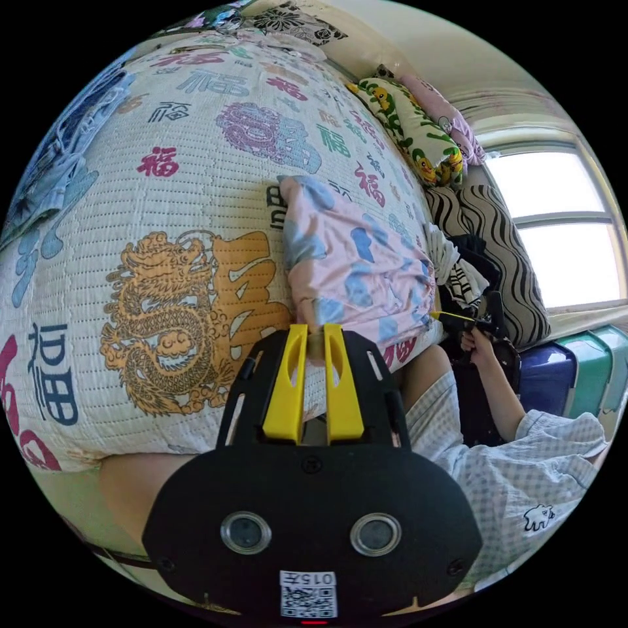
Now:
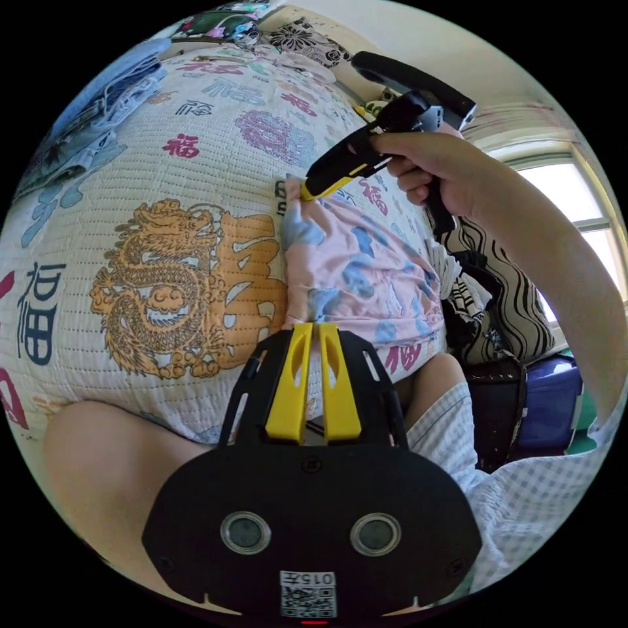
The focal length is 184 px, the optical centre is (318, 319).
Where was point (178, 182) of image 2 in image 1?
[161, 209]
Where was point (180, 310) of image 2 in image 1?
[189, 351]
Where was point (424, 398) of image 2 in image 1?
[415, 386]
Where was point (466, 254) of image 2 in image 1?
[465, 238]
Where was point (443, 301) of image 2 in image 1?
[440, 288]
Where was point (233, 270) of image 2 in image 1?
[232, 301]
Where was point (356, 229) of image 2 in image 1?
[355, 231]
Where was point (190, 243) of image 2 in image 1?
[185, 280]
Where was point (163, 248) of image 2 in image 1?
[160, 292]
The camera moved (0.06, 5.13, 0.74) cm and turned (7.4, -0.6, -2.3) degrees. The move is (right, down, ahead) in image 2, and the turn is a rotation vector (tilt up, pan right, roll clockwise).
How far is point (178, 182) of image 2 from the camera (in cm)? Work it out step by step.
In image 1: (161, 209)
Lens distortion: too large to triangulate
Estimated depth ≈ 13.5 cm
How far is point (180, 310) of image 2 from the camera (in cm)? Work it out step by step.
In image 1: (189, 351)
Lens distortion: too large to triangulate
Estimated depth ≈ 13.2 cm
